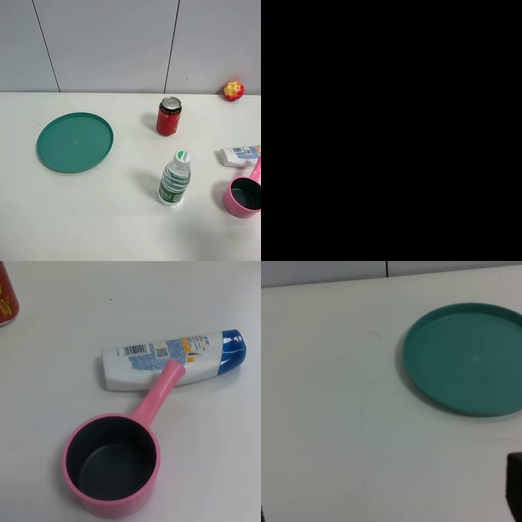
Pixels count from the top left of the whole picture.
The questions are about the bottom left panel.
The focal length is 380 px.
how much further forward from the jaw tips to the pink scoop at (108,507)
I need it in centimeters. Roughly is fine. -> 15
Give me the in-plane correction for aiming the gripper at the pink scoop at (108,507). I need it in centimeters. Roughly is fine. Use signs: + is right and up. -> (-2, -14)
